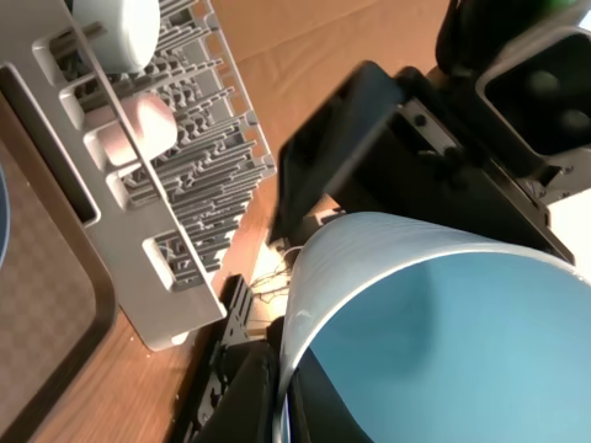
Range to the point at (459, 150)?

0.172m

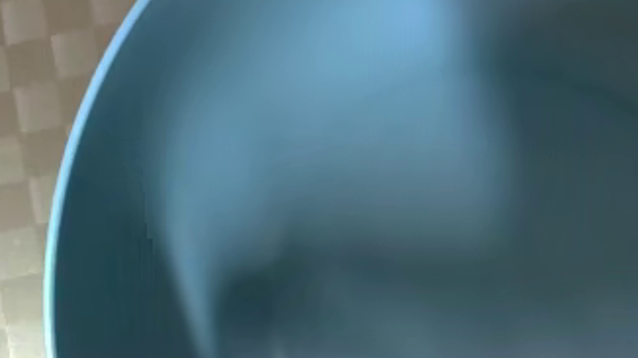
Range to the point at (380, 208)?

0.169m

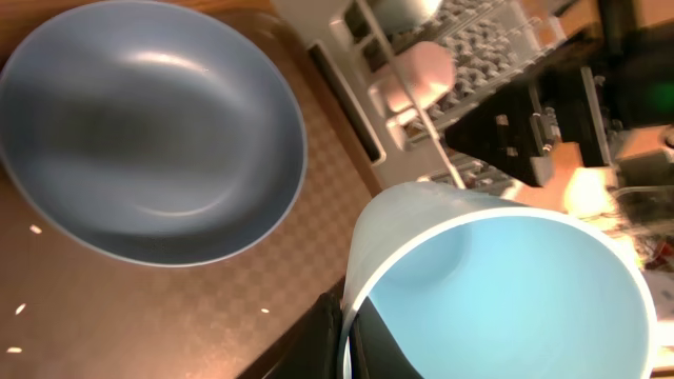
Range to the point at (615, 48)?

0.186m

